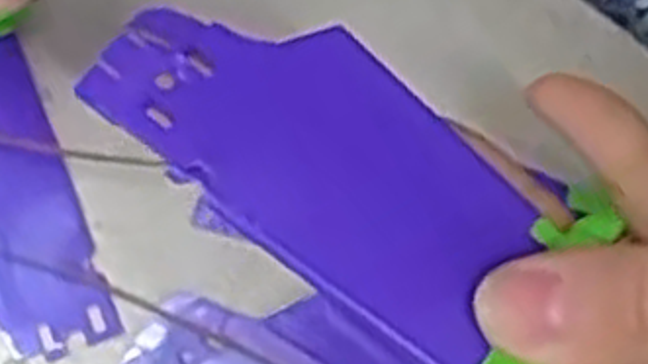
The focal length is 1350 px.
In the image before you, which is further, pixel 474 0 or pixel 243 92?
pixel 474 0

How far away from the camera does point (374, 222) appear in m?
0.23

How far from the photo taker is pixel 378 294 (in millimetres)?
222

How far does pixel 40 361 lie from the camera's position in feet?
0.94

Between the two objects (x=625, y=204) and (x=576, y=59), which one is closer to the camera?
(x=625, y=204)

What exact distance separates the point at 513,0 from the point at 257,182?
104mm

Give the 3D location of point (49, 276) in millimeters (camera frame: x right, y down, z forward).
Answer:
(-59, 20, 288)

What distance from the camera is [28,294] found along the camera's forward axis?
0.29m

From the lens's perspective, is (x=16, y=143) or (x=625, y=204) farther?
(x=16, y=143)

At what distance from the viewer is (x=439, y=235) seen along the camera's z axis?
227 millimetres

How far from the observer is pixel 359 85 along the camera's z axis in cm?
23.1

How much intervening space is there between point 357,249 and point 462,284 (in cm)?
1.8

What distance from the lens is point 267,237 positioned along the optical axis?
0.22 m

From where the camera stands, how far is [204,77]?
0.22 metres

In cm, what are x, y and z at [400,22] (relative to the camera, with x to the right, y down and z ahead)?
(1.7, -3.5, 30.1)

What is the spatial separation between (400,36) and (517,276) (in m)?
0.10

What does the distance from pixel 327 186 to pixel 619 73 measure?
0.10 m

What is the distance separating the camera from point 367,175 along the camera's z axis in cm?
22.8

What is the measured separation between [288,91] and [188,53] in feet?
0.06

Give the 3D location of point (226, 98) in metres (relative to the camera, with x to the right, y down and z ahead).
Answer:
(-0.016, -0.014, 0.224)

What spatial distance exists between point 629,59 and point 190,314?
0.364 ft
